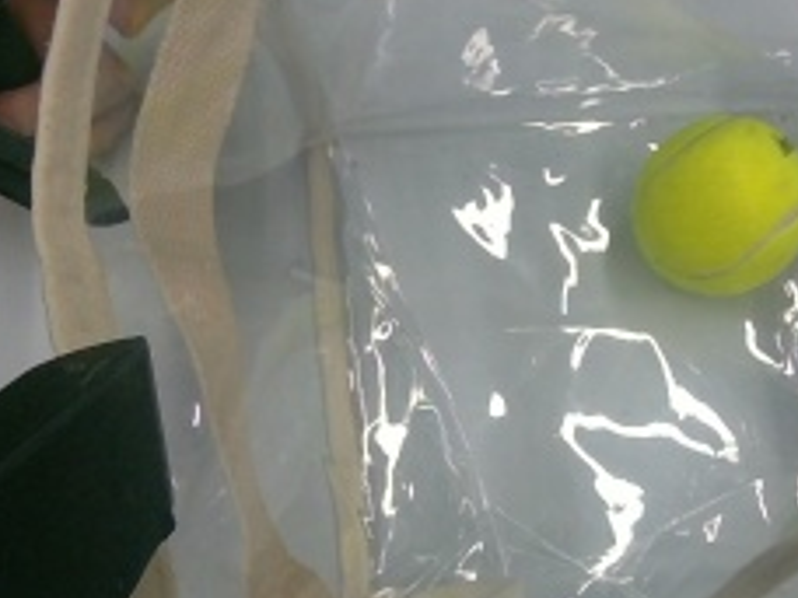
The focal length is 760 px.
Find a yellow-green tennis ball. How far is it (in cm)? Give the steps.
Pixel: (722, 201)
Endpoints: (724, 117), (724, 295)
Size in the image = 295 − 117 = 178 px
Physical size ≈ 6.4 cm
Depth = focal length × physical size / size in the image = 760 × 6.4 / 178 = 27.3 cm
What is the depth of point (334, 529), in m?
0.290
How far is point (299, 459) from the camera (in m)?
0.298
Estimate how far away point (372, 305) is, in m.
0.318
